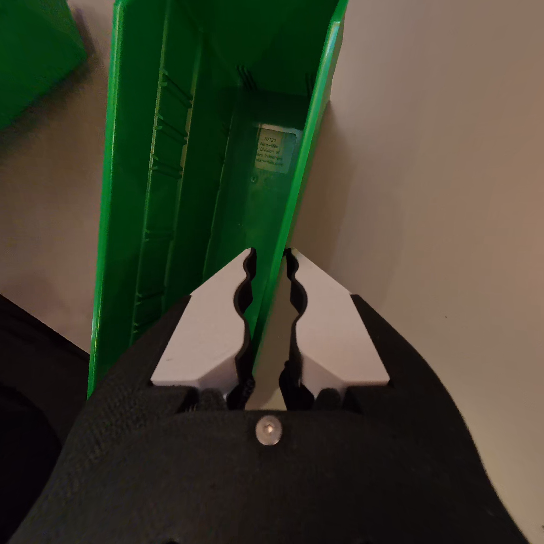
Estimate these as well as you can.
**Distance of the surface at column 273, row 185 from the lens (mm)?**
Close to 197 mm.

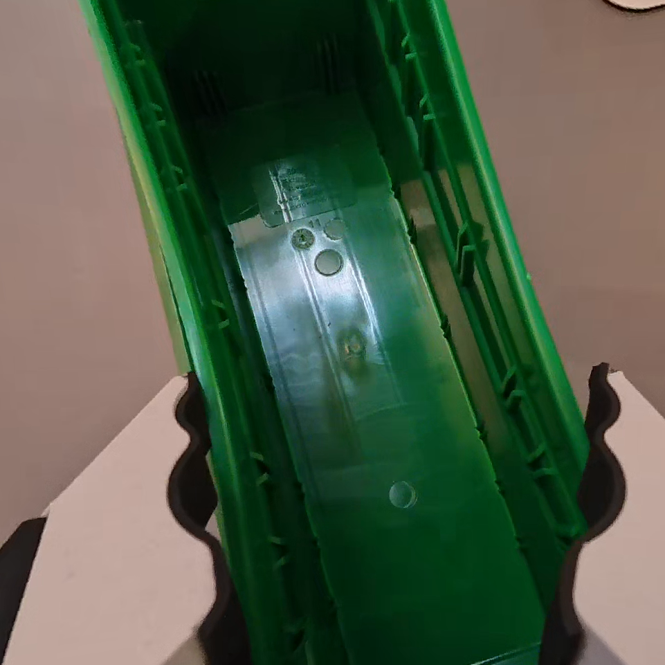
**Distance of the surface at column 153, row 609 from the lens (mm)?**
Close to 70 mm.

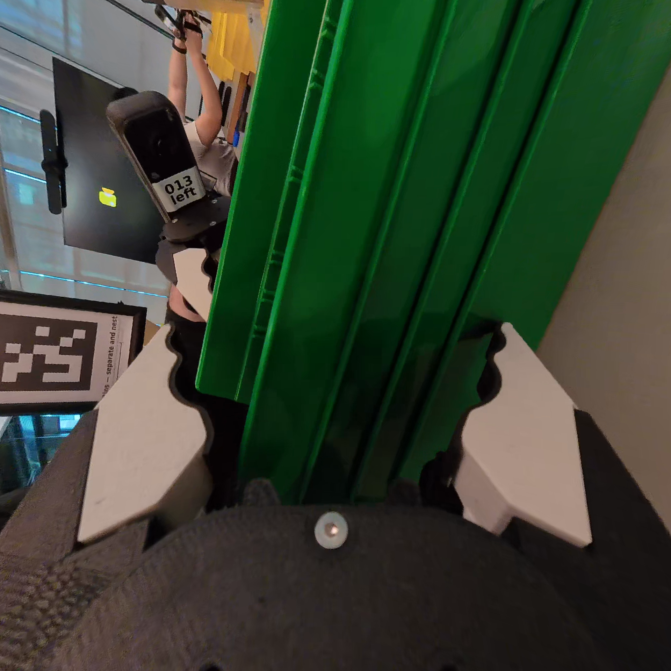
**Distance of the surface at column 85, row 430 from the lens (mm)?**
Close to 71 mm.

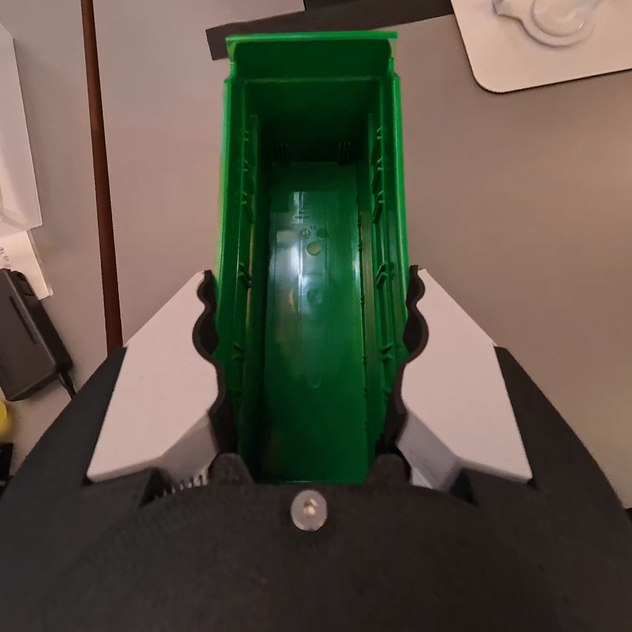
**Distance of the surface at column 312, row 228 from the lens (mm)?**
Close to 231 mm.

